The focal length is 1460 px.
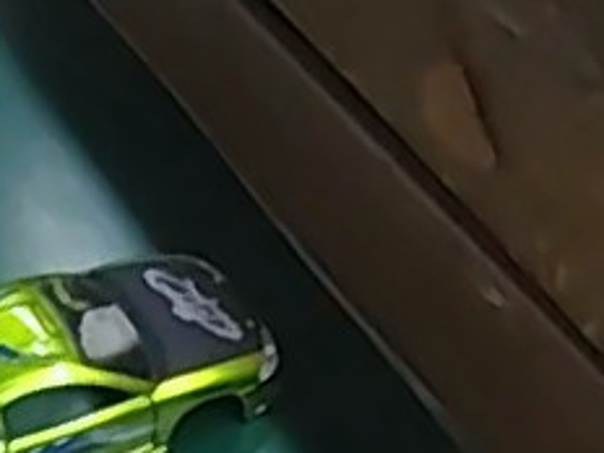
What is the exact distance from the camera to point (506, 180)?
1.126ft

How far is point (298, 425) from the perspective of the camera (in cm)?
72.3

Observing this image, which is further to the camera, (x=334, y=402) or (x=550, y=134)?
(x=334, y=402)

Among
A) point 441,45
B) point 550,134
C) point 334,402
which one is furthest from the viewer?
point 334,402

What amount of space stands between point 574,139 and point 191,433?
0.125m

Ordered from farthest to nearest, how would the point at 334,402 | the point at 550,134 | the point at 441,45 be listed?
the point at 334,402 > the point at 441,45 > the point at 550,134

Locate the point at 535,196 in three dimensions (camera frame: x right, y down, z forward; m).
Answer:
(0.052, -0.007, 0.334)

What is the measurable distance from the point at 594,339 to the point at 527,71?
0.201 ft

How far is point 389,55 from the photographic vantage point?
37.7 cm

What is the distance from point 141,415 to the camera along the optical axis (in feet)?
1.161

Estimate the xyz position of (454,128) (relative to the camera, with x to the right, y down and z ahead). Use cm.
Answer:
(3.6, -2.3, 35.4)

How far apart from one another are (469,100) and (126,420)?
113 millimetres

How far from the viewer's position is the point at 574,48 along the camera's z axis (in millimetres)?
311

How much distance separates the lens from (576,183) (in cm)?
32.2

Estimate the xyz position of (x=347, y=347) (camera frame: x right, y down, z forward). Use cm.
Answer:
(2.2, 5.9, 71.3)

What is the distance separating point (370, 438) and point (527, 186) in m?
0.407

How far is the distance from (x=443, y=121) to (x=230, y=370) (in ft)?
0.266

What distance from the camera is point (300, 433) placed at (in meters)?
0.725

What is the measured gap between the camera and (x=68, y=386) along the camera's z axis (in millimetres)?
343

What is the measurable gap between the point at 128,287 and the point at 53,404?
1.94 inches

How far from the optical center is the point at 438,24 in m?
0.354

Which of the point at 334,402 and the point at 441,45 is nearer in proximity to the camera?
the point at 441,45
